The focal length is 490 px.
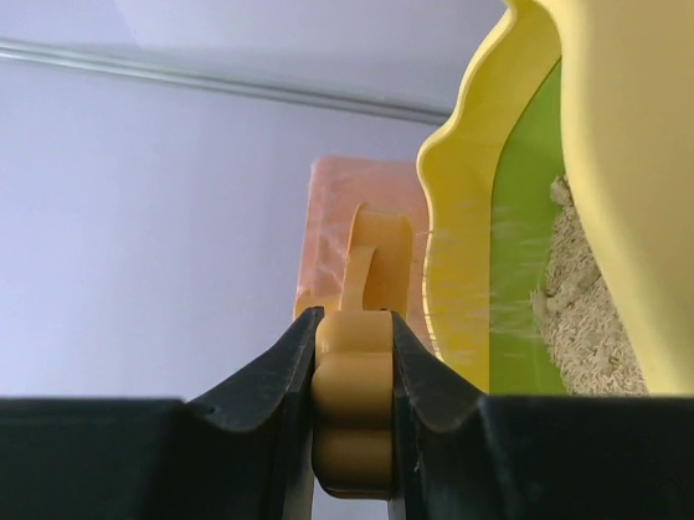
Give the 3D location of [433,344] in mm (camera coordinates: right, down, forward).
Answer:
(69, 67, 388)

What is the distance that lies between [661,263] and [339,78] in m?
0.82

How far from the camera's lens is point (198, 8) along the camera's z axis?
2.403ft

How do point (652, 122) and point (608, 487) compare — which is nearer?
point (608, 487)

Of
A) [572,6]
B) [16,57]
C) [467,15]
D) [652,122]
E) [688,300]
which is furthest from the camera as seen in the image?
[16,57]

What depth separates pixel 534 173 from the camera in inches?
16.81

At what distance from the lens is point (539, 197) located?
0.43 meters

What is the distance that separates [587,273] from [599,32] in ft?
0.74

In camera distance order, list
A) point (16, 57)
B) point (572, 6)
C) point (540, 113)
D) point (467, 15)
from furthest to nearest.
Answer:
point (16, 57) > point (467, 15) > point (540, 113) > point (572, 6)

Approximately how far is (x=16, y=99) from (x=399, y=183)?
85.9cm

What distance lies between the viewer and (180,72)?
3.070 ft

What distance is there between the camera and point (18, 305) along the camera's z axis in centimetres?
90.2

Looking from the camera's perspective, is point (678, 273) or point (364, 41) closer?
point (678, 273)

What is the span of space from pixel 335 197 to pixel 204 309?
57.2cm

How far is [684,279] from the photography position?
0.528ft

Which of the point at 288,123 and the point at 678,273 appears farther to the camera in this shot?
the point at 288,123

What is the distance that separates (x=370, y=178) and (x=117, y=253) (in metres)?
0.65

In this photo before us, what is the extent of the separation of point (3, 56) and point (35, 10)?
187 millimetres

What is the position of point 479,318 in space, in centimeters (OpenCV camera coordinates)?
(11.3, 5.0, 41.2)

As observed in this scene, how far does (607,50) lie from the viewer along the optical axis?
19.2 cm

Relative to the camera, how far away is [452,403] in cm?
7.6

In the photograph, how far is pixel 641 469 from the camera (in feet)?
0.10

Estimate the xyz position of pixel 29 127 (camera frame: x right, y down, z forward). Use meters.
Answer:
(-0.602, -0.252, 0.928)
